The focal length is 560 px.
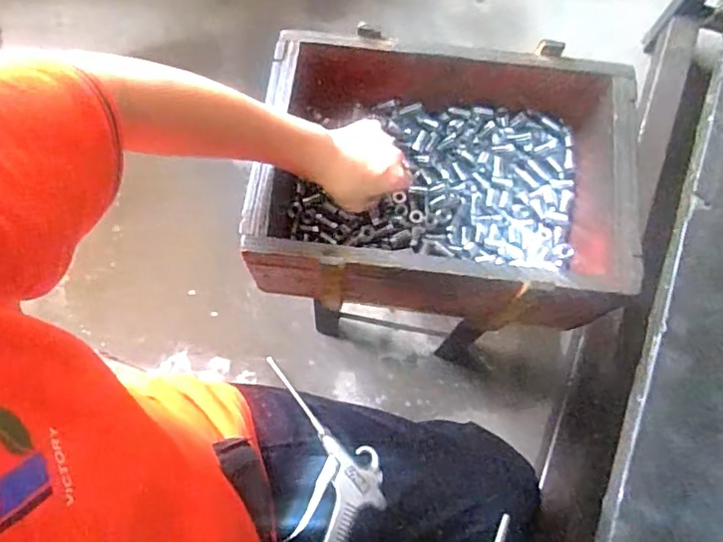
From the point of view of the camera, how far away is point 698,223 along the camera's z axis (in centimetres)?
47.0

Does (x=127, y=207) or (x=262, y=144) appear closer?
(x=262, y=144)

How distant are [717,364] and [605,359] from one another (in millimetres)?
469

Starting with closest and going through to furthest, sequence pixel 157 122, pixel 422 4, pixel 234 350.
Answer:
pixel 157 122
pixel 234 350
pixel 422 4

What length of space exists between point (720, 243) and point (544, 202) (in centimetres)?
20.0

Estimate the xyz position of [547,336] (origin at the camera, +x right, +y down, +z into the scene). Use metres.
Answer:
(0.325, 0.115, 1.008)

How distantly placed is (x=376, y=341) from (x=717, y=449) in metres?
0.648

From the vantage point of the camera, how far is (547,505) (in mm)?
843

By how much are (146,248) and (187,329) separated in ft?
0.594

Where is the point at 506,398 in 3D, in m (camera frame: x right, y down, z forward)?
(0.255, 0.226, 1.016)

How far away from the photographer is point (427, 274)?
1.684ft

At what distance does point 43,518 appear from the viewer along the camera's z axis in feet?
0.668

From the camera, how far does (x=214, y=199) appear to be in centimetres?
106.2

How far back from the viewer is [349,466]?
52.1 cm

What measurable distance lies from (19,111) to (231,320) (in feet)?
2.609

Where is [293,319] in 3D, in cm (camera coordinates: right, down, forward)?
(-12.7, 9.0, 104.0)

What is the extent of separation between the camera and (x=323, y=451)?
0.524 metres

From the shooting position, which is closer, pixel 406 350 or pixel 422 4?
pixel 406 350

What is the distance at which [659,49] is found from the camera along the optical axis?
1.151 meters

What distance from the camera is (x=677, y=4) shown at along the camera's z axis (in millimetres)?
1113

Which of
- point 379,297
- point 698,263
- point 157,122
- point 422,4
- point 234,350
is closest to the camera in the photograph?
point 157,122

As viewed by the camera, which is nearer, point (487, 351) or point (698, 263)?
point (698, 263)

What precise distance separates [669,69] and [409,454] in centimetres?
95.8
